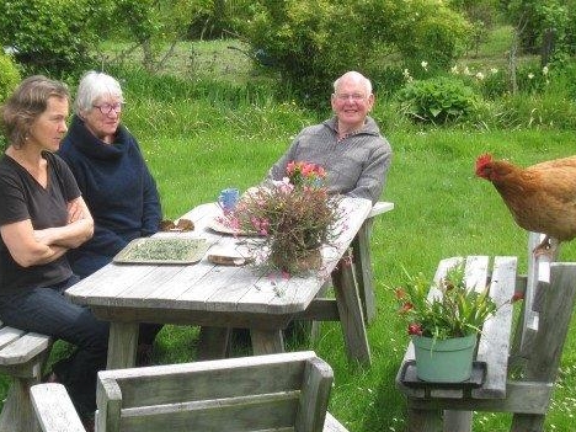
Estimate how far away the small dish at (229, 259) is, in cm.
435.5
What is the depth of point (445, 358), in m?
3.686
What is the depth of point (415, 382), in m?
3.795
